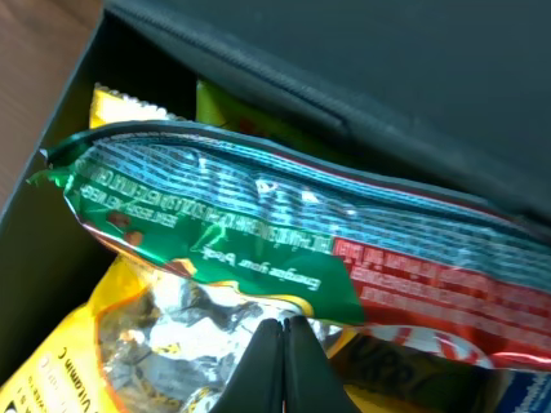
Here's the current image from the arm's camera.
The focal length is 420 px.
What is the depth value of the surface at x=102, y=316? 14.0 centimeters
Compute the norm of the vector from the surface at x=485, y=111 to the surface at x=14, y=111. 24.2 centimeters
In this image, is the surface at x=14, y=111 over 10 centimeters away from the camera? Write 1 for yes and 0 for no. 1
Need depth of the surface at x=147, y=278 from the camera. 13.8 centimeters
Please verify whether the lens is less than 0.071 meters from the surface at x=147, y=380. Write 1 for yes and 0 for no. 0
